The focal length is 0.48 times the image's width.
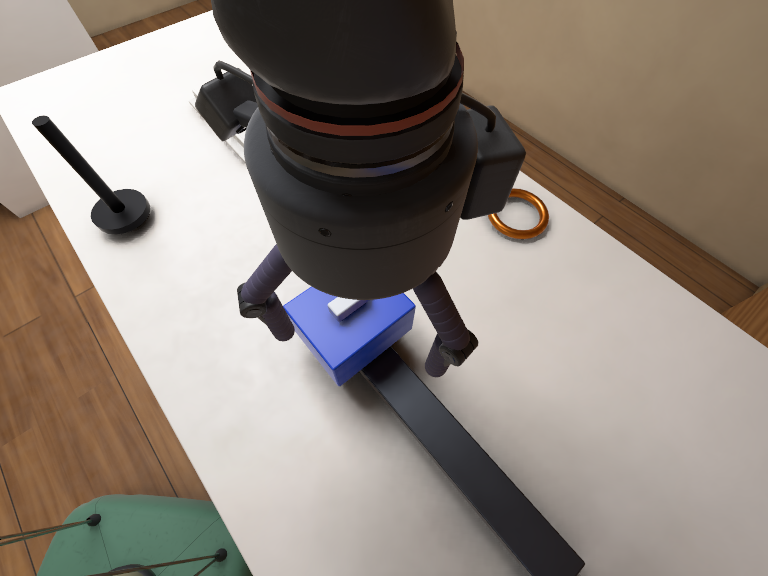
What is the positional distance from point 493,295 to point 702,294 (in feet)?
5.142

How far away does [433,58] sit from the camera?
0.083 meters

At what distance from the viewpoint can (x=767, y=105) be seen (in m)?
1.228

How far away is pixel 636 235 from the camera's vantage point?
1675 millimetres

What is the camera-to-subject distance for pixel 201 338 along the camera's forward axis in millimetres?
429

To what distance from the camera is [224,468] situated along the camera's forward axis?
365mm

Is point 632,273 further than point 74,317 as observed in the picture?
No

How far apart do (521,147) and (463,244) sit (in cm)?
34.9

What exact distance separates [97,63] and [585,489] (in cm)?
96.5

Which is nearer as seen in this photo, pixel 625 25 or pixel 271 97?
pixel 271 97

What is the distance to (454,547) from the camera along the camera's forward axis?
336mm

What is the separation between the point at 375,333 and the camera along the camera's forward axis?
1.118ft

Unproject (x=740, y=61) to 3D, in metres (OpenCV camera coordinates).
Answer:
(1.130, -0.718, 1.219)

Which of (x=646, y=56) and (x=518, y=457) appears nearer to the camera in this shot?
(x=518, y=457)

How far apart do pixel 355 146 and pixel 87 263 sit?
1.703 feet

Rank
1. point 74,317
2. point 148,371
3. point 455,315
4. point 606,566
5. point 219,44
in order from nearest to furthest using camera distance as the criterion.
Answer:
1. point 455,315
2. point 606,566
3. point 148,371
4. point 219,44
5. point 74,317

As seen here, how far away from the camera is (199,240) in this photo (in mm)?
495

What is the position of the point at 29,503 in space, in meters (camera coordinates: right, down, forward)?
(-1.075, 0.653, 1.166)

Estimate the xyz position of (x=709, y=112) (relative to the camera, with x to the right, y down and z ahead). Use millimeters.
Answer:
(1146, -618, 1354)

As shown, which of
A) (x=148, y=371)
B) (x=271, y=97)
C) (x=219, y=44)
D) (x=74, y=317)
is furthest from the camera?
(x=74, y=317)

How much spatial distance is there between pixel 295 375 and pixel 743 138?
1723 millimetres

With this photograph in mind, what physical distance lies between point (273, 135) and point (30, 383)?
5.772ft

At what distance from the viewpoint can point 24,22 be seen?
1304 millimetres
